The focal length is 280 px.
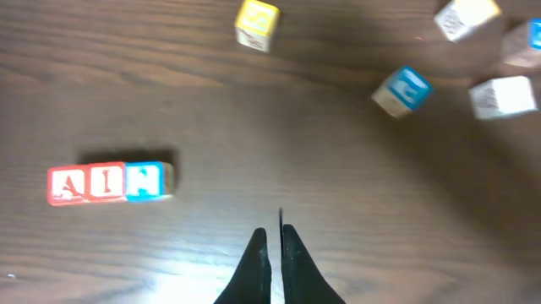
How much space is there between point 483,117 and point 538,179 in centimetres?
8.4

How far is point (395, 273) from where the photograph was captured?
247 mm

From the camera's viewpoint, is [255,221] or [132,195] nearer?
[132,195]

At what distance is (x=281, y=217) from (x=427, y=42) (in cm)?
22.9

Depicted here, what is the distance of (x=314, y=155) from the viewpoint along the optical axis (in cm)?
25.7

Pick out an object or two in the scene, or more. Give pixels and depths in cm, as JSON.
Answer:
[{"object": "blue block", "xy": [402, 89], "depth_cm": 23.5}, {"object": "yellow block", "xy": [256, 24], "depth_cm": 23.9}]

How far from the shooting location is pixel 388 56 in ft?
0.896

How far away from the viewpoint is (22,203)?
0.794 feet

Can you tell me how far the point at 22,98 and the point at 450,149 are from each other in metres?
0.409

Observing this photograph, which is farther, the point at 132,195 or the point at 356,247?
the point at 356,247

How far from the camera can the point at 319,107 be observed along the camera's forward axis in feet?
0.864

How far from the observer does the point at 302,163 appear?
0.256 meters

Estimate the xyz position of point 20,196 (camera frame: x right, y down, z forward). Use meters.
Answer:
(-0.221, 0.041, 0.243)

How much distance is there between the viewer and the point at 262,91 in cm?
26.3

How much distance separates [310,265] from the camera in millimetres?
67

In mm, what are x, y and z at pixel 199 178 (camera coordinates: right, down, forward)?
(-63, 25, 251)

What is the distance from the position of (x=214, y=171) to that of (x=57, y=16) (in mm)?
216

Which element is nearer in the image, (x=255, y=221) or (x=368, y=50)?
(x=255, y=221)
